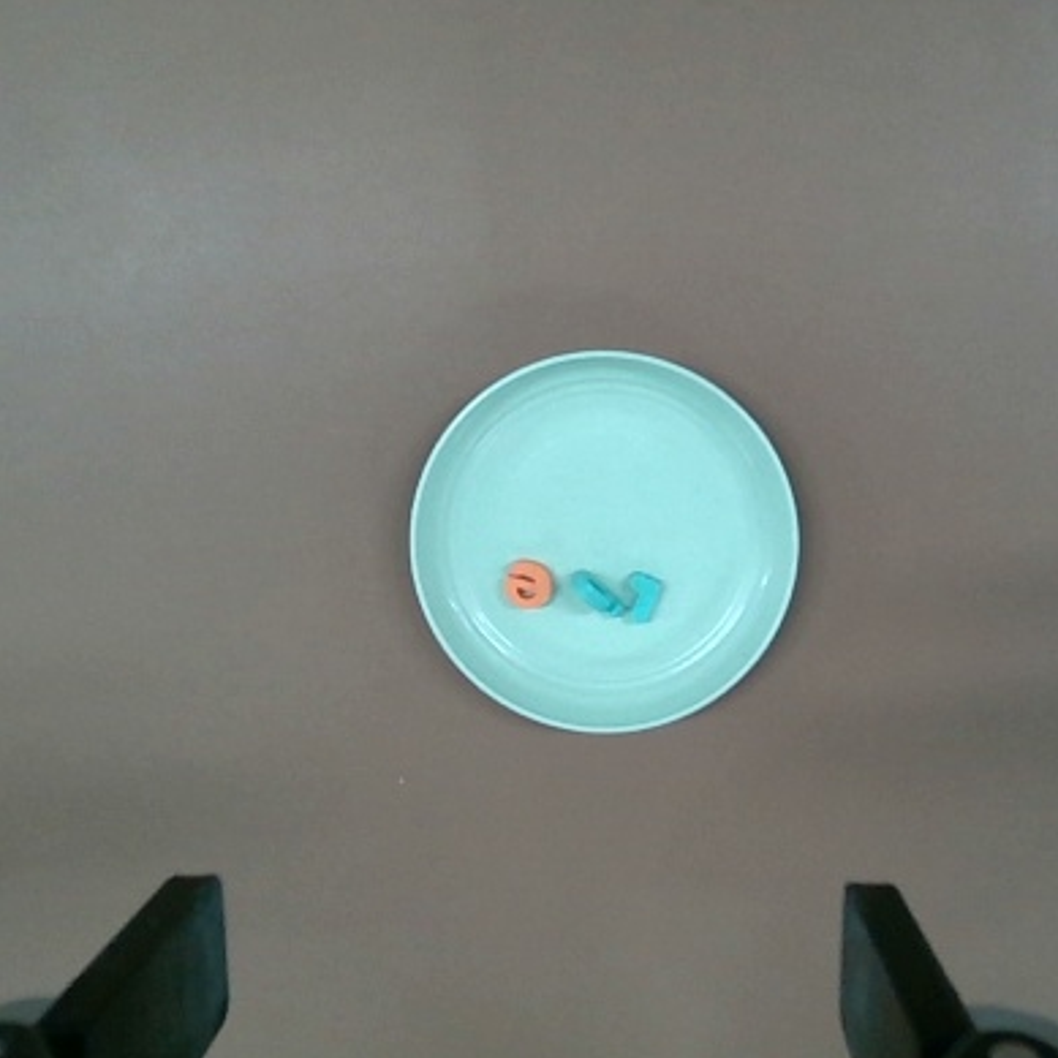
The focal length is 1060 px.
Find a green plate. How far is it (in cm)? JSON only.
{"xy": [602, 463], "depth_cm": 55.1}
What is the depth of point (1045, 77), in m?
0.518
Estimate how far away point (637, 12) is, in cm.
52.0
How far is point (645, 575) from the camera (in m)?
0.557
